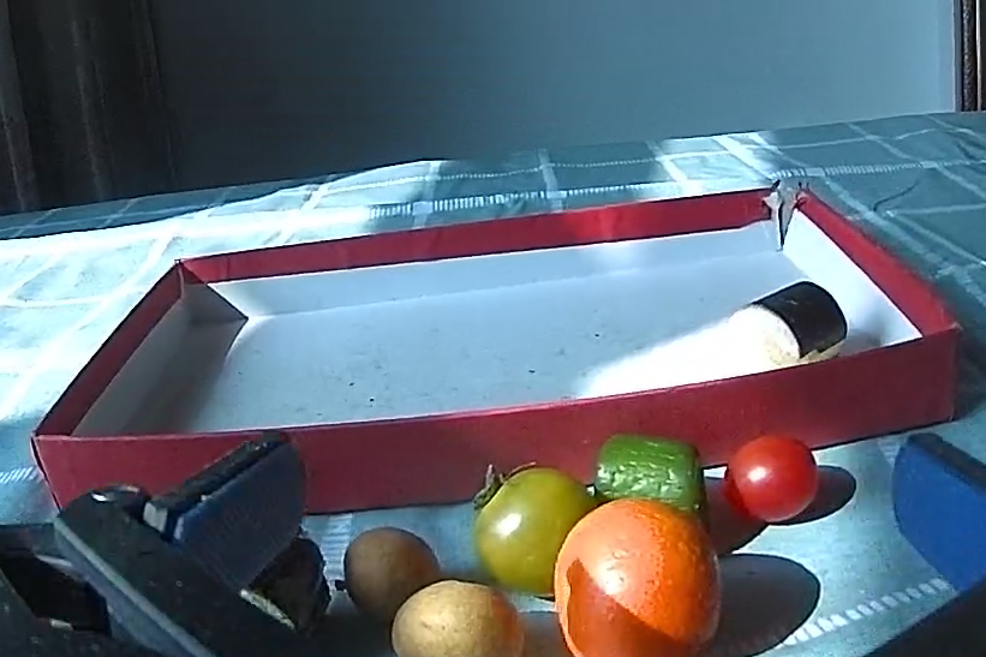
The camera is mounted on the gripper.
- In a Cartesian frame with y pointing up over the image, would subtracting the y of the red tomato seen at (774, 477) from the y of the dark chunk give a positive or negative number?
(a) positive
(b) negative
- b
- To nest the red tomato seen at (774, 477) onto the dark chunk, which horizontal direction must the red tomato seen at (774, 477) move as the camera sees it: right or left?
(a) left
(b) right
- a
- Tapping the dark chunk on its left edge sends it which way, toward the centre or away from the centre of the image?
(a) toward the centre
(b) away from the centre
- a
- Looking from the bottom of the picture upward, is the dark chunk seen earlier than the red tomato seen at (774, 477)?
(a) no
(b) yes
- b
